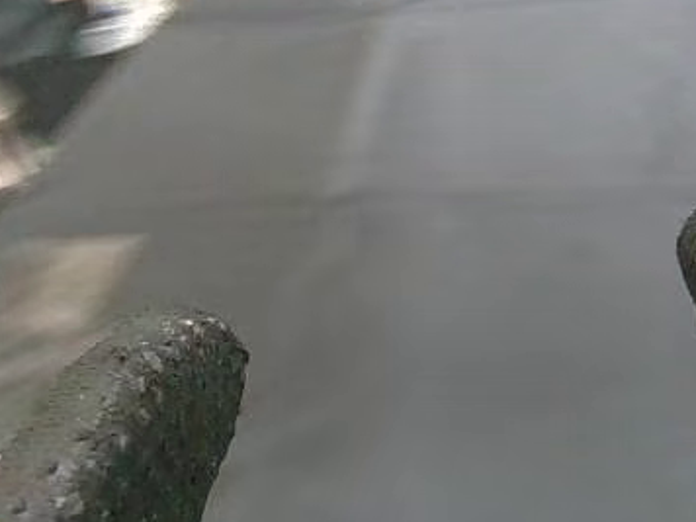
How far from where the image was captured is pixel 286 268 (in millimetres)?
345

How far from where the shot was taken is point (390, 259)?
33.4 centimetres

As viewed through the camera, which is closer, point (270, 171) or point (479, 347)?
point (479, 347)

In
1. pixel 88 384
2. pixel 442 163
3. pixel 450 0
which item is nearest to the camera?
pixel 88 384

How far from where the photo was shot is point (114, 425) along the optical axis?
0.242 feet

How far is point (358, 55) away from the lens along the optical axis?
47.6 cm

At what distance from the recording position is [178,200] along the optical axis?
400 millimetres

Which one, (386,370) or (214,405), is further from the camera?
(386,370)

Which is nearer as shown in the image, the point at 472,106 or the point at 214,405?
the point at 214,405

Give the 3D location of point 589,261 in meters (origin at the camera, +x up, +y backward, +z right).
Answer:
(0.000, -0.306, 0.095)

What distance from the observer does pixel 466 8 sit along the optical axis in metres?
0.497

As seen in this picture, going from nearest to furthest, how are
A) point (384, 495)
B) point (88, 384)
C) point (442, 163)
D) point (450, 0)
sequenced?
point (88, 384) → point (384, 495) → point (442, 163) → point (450, 0)

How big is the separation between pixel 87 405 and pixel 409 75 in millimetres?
396

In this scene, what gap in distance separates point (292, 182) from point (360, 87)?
8.9cm

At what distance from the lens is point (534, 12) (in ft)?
1.560

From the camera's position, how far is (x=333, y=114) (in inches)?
17.06

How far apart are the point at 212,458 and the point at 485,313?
215 mm

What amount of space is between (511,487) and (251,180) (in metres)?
0.218

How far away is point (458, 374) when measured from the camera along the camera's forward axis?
277 mm

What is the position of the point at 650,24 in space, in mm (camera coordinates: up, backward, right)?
(135, -440, 172)

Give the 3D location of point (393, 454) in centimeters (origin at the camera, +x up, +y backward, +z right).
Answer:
(-6.2, -25.6, 1.5)

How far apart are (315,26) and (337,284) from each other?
24.9 cm

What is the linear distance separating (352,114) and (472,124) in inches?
2.66
